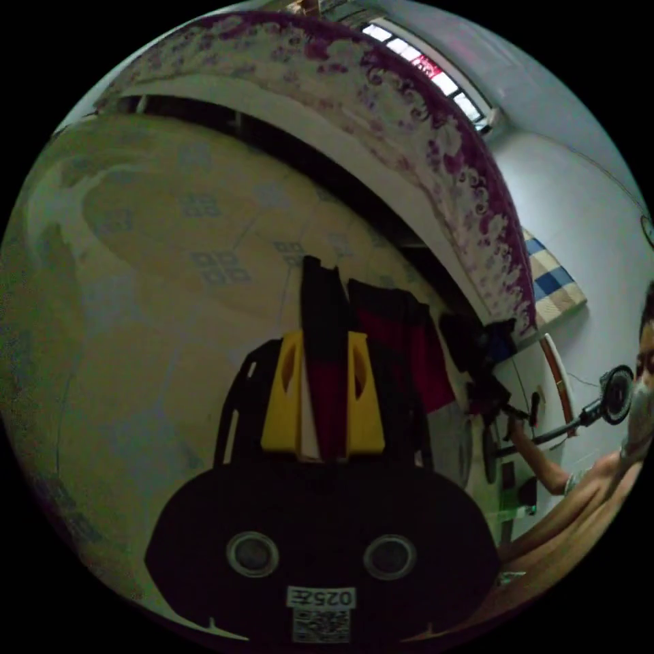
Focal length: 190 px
- does pixel (451, 396) sit further than 160 centimeters away from the lens
- no
- does pixel (430, 378) sit further than 50 centimeters away from the lens
- yes
- does pixel (315, 276) sit further than 18 centimeters away from the lens
- yes
